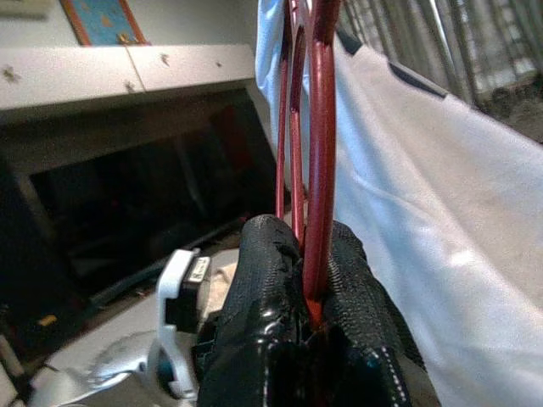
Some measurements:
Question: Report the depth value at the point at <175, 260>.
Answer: 9.7 in.

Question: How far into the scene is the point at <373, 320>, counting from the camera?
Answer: 2.3 in.

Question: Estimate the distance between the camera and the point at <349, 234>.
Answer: 3.3 in.

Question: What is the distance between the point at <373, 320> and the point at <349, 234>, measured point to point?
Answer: 1.1 in.

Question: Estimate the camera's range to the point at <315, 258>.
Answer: 2.5 in.

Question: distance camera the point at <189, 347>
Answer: 9.4 in.

